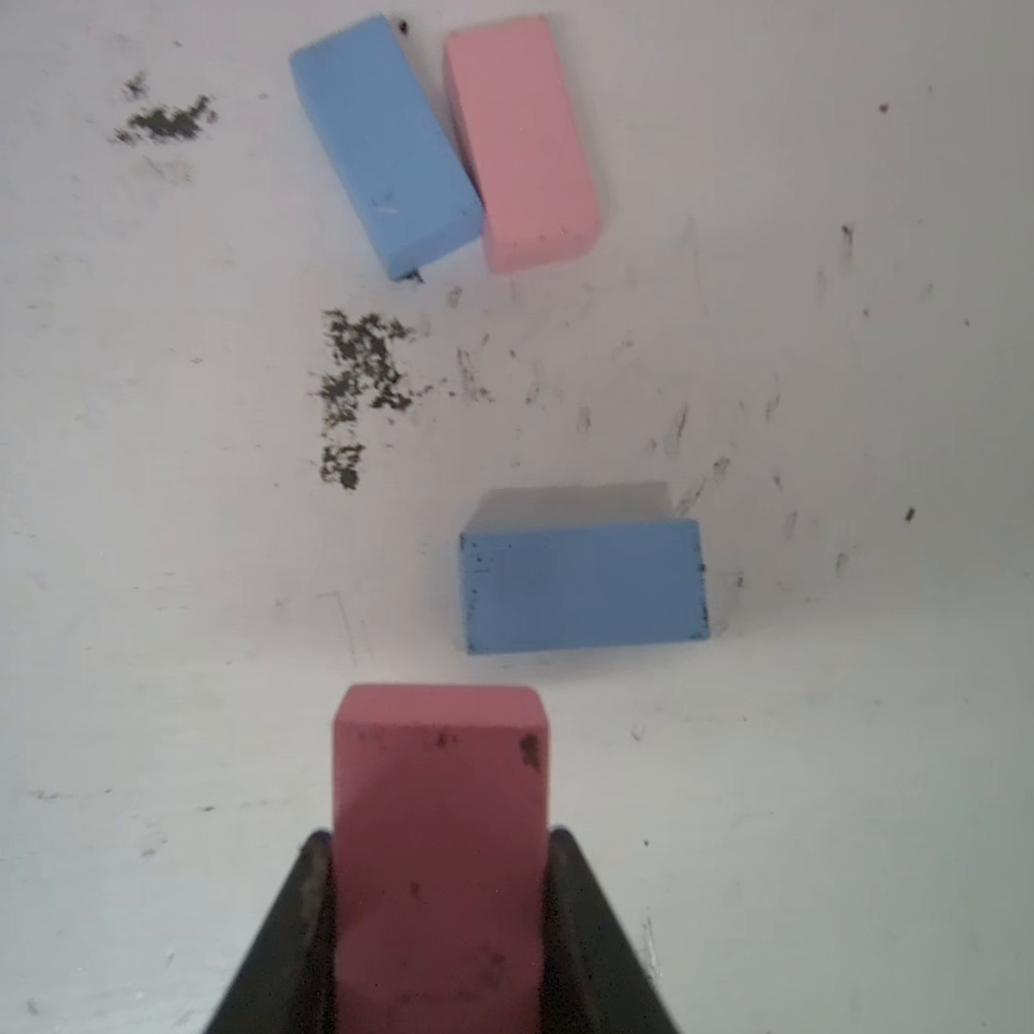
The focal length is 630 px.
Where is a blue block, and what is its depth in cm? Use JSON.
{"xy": [361, 93], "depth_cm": 17.1}
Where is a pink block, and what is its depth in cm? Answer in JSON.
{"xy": [441, 754], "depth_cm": 8.3}
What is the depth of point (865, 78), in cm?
19.1
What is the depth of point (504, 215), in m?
0.17
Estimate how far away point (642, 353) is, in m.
0.18
